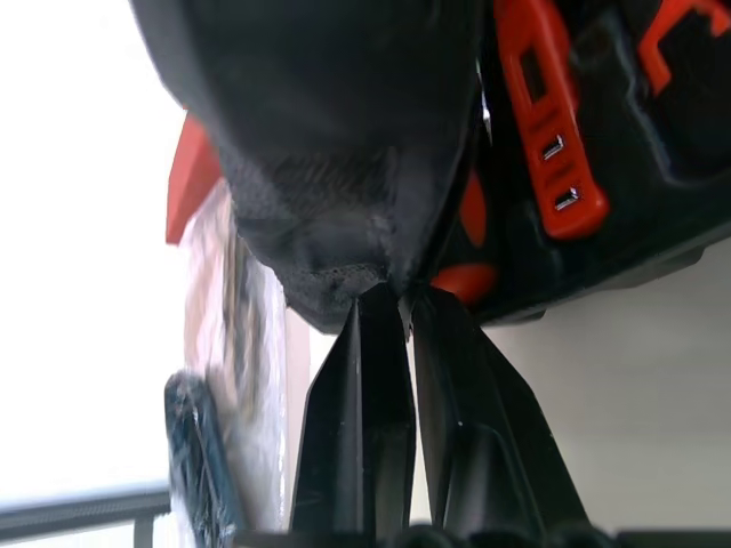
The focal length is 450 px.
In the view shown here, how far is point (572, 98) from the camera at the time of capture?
0.314ft

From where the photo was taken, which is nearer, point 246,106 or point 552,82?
point 246,106

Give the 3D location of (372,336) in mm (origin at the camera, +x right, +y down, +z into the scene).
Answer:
(1, 10, 76)

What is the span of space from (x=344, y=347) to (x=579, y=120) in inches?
2.75

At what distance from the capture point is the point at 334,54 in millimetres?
66

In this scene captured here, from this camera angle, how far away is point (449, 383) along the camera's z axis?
6.7cm

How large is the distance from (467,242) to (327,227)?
0.035 metres

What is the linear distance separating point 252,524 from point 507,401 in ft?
0.970

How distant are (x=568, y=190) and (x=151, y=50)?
0.269 ft

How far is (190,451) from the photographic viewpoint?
1.052 ft

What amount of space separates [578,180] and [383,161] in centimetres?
4.4

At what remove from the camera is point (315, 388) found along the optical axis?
70 millimetres

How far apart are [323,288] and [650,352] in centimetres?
8.2

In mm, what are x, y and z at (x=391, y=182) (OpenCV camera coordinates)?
(5, -17, 80)

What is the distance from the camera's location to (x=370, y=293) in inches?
3.66

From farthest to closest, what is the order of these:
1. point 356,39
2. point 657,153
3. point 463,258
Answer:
point 463,258
point 657,153
point 356,39

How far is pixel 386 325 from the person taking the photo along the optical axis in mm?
79

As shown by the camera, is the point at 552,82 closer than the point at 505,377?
No

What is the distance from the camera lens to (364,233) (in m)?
0.093

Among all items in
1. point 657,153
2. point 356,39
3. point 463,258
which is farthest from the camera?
point 463,258

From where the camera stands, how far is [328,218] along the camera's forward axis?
0.090m

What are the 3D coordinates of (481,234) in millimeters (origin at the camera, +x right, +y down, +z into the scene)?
(28, -10, 109)

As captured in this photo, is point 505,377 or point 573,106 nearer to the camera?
point 505,377
